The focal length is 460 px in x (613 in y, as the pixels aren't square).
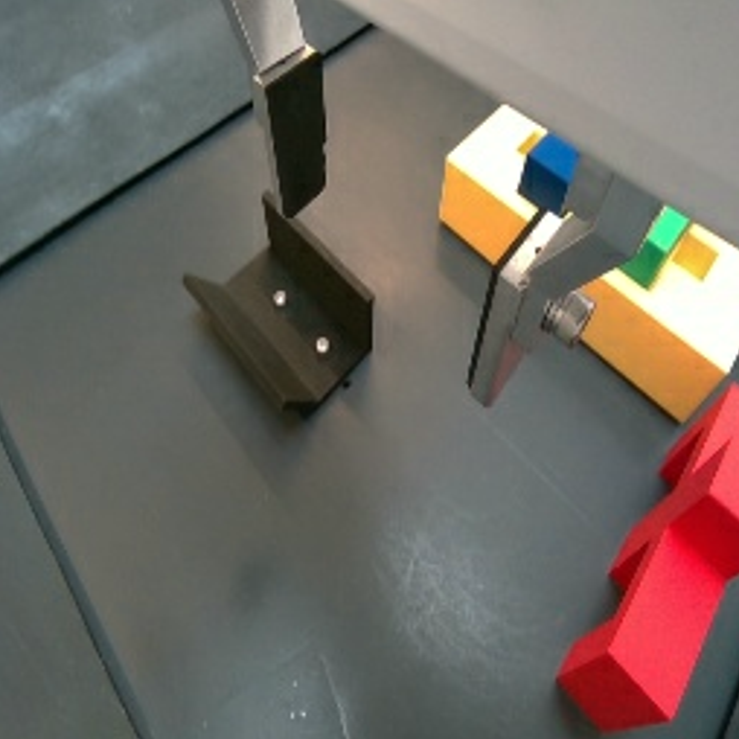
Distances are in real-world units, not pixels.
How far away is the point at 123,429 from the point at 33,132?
0.780 feet

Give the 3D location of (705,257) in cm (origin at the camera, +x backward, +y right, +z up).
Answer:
(-34.4, 25.4, 6.4)

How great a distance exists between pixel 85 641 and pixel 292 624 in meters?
0.118

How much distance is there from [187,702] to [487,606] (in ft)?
0.592

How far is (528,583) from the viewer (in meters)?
0.286

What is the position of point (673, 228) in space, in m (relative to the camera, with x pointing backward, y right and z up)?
(-0.306, 0.204, 0.071)

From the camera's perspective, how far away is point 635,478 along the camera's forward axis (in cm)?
31.7

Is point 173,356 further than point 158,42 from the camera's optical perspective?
No

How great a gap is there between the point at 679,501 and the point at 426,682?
155mm

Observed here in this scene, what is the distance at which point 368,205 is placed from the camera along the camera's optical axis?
42.9 centimetres

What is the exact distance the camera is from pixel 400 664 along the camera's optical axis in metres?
0.265

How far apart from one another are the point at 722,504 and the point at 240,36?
243mm

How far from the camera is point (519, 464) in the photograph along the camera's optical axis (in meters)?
0.320

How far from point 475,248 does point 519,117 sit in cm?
9.6

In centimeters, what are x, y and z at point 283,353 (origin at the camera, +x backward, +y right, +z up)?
(-35.0, -6.6, 0.9)

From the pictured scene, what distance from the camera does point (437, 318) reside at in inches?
14.70

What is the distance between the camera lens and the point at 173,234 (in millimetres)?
409

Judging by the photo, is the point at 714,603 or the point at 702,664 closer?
the point at 714,603

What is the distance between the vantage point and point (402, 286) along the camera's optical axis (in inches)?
15.26

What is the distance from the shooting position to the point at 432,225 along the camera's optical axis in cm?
41.9

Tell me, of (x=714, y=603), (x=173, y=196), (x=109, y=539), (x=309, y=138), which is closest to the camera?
(x=309, y=138)

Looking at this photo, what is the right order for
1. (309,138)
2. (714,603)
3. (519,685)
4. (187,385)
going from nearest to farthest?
(309,138), (714,603), (519,685), (187,385)

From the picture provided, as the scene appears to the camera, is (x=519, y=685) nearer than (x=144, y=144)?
Yes
